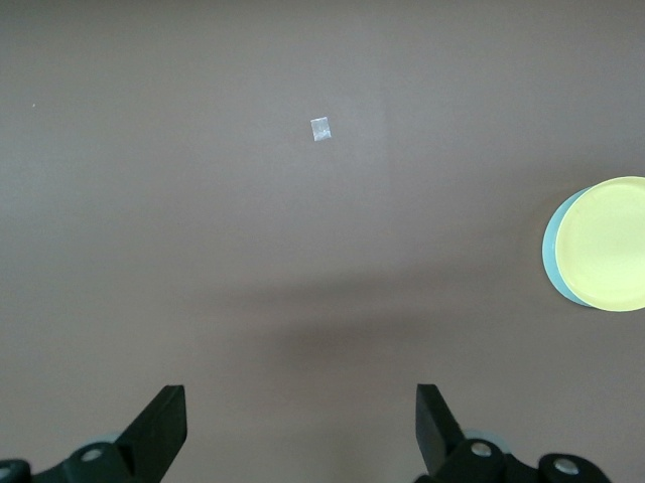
Estimate depth: the yellow plate seen at (605,244). (Unit: cm) Reply in plain English.
Depth: 54.2 cm.
Guess how far the point at (300,15) is from the lens. (Unit: cm) Reply in plain English.
53.3 cm or so.
At what distance from the camera does the point at (385,182) appear? (Unit: cm) Reply in plain English.
Looks like 55.9 cm.
Taking depth into account, what's the distance between the point at (395,442) and the yellow plate seen at (605,244)? (Unit: cm) Reply in plain English.
42.4 cm or so.
What's the distance to the point at (303,314) from the camera position? (Unit: cm) Reply in plain English.
It's about 58.9 cm away.
The point at (385,182) to the point at (565,257), how far? (Unit: cm) Reply in plain English.
Straight line: 27.2 cm.
